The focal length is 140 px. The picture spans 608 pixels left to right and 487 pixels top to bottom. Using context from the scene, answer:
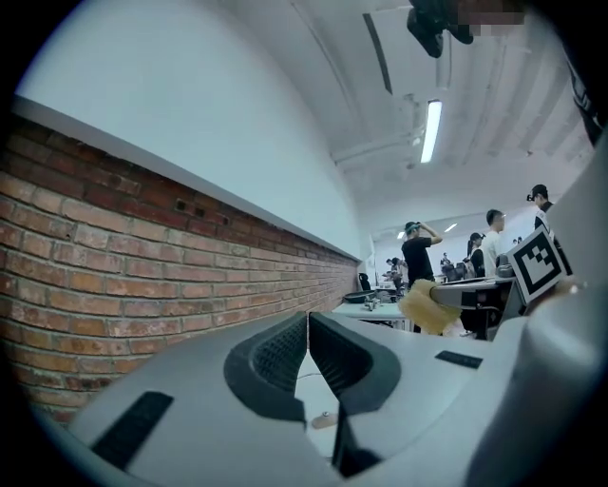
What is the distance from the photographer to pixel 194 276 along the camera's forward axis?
424 mm

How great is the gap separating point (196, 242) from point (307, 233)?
66.5 centimetres

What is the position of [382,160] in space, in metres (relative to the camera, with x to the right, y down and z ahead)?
(1.442, -1.539, 2.315)

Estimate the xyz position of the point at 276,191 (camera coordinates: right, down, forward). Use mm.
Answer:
(-146, -253, 694)

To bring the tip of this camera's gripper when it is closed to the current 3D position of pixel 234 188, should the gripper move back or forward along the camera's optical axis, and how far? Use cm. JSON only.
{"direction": "forward", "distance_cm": 35.8}

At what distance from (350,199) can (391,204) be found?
1.260m

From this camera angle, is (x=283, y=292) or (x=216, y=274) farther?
(x=283, y=292)

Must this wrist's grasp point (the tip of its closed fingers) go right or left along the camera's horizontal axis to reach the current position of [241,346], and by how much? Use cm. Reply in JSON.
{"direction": "left", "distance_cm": 4.1}

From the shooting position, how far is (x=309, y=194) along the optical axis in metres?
1.040

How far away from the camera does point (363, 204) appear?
133.29 inches

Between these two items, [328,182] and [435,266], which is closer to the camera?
[328,182]

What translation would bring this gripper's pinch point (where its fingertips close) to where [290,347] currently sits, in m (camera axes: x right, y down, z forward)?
(-0.018, 0.017, -0.027)

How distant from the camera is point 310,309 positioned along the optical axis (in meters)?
1.096

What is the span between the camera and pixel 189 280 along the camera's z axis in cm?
40.7

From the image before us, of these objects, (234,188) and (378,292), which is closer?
(234,188)

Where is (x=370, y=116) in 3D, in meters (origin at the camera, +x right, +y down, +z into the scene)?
(0.932, -1.824, 1.592)

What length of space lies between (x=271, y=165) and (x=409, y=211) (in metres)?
3.485

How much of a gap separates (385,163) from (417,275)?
213.4 cm

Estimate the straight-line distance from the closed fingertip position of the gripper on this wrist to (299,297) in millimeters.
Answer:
950

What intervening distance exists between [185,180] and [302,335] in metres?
0.531

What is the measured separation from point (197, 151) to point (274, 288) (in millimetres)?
718

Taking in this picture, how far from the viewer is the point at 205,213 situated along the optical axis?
491 mm

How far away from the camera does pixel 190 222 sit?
43.4 centimetres

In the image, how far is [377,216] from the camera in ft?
10.635

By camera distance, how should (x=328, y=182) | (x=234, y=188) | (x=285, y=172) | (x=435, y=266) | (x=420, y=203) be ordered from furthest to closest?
1. (x=435, y=266)
2. (x=420, y=203)
3. (x=328, y=182)
4. (x=285, y=172)
5. (x=234, y=188)

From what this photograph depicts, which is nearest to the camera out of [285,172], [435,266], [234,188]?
[234,188]

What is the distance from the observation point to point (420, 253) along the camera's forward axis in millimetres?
1613
